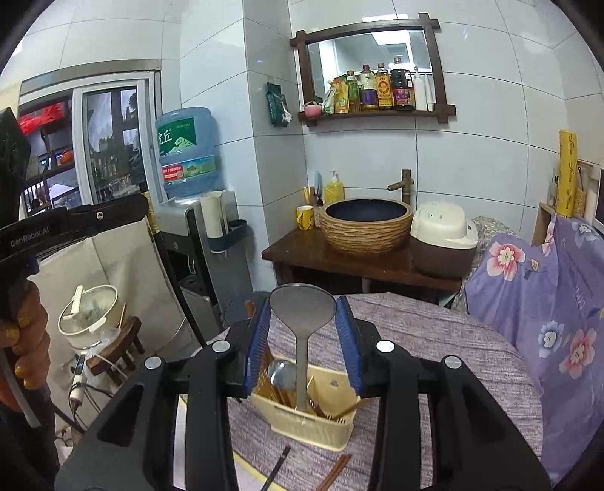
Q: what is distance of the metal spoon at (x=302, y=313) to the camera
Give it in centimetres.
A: Roughly 12.0 centimetres from the viewpoint.
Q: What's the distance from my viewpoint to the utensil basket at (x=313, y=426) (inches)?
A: Roughly 8.5 inches.
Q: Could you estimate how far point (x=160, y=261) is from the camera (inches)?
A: Maybe 40.5 inches.
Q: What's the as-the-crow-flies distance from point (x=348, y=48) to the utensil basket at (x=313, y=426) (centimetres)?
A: Close to 136.4 centimetres.
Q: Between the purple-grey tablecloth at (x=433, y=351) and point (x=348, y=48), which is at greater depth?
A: Point (x=348, y=48) lies farther out.
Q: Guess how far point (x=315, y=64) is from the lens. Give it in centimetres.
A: Close to 95.5 centimetres.
